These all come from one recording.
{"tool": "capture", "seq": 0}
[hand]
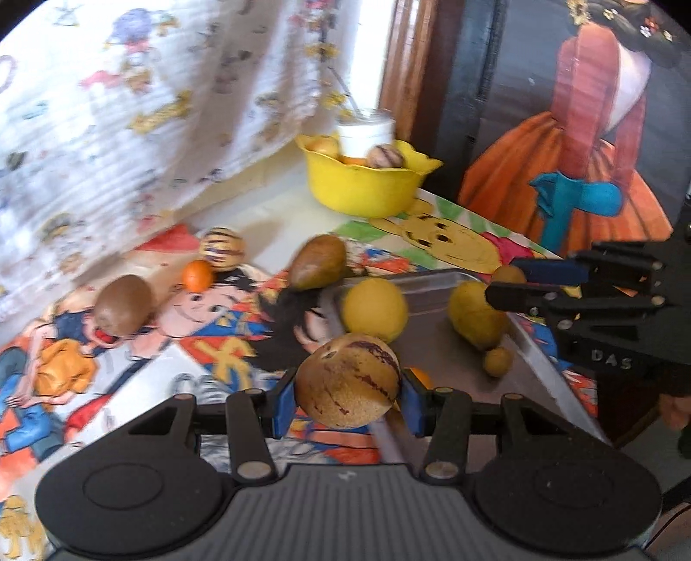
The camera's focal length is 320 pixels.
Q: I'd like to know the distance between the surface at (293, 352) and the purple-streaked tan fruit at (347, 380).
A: 14.7 centimetres
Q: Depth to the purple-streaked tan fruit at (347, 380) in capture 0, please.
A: 12.9 centimetres or so.
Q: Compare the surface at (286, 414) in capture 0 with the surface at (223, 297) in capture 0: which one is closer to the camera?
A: Closer: the surface at (286, 414) in capture 0
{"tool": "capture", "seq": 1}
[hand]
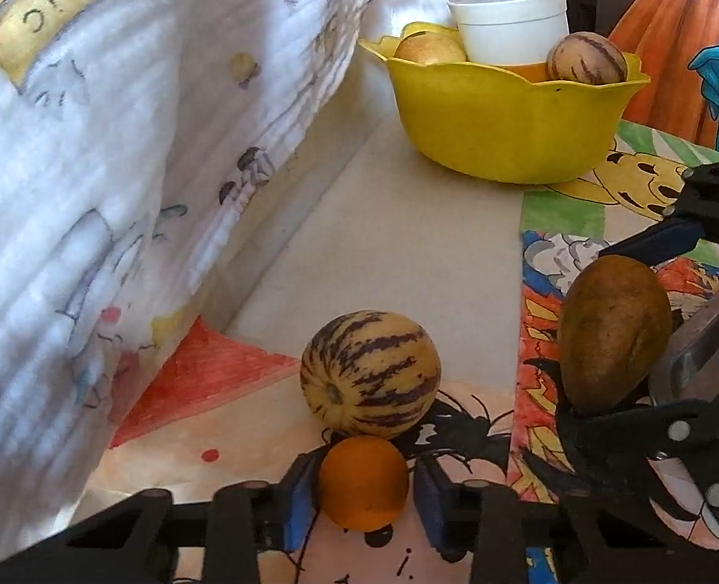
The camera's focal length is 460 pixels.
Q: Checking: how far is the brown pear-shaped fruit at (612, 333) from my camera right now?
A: It's about 15.8 centimetres away.
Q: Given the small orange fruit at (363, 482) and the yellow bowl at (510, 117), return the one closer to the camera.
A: Pretty sure it's the small orange fruit.
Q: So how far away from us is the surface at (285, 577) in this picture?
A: Looks like 13.5 centimetres.
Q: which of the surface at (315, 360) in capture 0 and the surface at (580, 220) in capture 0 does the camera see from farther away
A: The surface at (580, 220) in capture 0 is the more distant one.
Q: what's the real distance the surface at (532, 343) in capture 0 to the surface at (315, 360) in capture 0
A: The distance is about 25.6 centimetres.
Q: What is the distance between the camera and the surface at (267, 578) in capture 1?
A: Around 13.5 centimetres.
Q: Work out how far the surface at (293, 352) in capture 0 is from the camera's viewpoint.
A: Roughly 26.8 centimetres from the viewpoint.
